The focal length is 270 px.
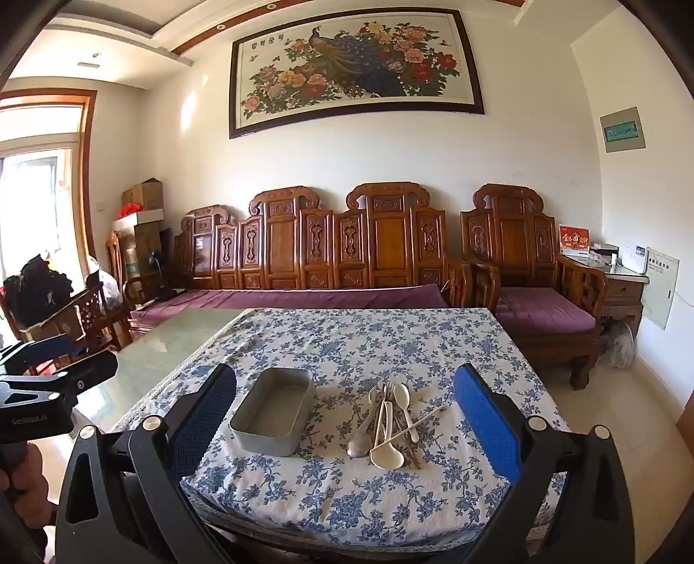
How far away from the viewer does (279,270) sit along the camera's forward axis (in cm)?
176.4

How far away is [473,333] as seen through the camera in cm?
76.8

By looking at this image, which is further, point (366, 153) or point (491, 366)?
point (366, 153)

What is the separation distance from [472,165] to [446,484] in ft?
5.609

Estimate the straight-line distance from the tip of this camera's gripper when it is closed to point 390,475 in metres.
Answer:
0.347

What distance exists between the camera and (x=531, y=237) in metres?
1.394

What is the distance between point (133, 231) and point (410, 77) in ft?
7.669

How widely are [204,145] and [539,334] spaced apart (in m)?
2.545

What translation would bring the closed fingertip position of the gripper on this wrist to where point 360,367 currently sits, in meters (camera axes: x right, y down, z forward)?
(0.036, 0.154, 0.533)

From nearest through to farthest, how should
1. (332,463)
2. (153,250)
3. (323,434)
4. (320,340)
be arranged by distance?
(332,463) < (323,434) < (320,340) < (153,250)

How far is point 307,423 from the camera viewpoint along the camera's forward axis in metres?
0.482

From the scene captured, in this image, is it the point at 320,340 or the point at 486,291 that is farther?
the point at 486,291

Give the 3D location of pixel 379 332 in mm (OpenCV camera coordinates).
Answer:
(108, 125, 845)

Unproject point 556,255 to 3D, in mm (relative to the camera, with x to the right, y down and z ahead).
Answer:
(1380, -243, 1335)

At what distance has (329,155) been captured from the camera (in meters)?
1.603

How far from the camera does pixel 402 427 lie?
45.3 centimetres

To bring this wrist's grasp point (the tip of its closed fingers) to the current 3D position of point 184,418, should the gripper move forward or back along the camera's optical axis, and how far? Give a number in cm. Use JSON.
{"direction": "back", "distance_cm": 5.7}

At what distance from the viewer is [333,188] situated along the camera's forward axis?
65.58 inches

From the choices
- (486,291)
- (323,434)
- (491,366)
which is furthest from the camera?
(486,291)

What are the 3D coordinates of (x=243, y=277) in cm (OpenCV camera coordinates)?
(-73.3, -11.1, 182.5)

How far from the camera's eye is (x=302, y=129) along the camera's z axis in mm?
1572

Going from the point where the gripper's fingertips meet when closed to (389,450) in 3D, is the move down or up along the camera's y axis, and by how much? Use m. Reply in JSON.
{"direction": "down", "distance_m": 0.232}

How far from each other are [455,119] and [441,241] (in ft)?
2.733

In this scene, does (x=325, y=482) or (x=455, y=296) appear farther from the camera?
(x=455, y=296)

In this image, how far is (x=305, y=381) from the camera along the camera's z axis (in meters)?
0.583

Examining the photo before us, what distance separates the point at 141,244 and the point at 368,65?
216.7 centimetres

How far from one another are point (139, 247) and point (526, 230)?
9.284 feet
